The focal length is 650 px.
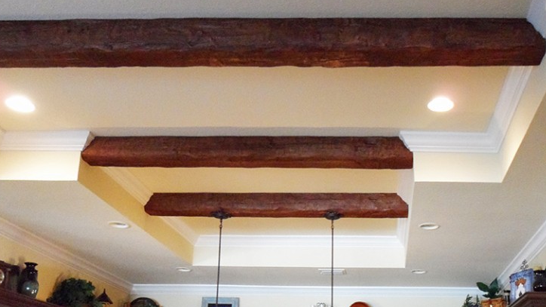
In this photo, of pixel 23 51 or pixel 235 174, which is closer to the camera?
pixel 23 51

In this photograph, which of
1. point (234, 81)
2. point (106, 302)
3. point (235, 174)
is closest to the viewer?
point (234, 81)

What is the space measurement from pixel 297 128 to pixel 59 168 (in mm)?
1502

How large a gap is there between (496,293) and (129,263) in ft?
11.1

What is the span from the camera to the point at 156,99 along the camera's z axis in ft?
11.5

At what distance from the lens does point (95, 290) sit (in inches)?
251

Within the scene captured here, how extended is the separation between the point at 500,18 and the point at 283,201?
2672mm

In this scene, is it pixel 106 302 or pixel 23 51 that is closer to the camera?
pixel 23 51

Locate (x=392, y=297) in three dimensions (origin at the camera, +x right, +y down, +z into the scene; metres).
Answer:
(1.28, 1.54, 6.97)

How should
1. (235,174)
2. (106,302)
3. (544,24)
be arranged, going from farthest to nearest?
(106,302) → (235,174) → (544,24)

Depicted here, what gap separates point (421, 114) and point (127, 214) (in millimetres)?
2294

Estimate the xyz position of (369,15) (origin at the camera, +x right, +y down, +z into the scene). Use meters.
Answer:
(0.40, -0.58, 2.76)

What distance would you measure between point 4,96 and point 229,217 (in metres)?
2.22

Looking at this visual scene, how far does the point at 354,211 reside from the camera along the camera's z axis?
16.4 feet

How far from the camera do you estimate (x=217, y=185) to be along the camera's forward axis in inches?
198

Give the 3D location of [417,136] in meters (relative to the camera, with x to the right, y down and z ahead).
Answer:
(0.85, -0.10, 3.85)

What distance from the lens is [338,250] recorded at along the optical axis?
243 inches

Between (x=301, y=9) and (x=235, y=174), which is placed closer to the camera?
(x=301, y=9)

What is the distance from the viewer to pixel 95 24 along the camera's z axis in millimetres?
2796

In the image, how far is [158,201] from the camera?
513 cm

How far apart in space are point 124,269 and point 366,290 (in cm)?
259

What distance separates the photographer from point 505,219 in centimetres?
437

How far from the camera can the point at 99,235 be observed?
205 inches
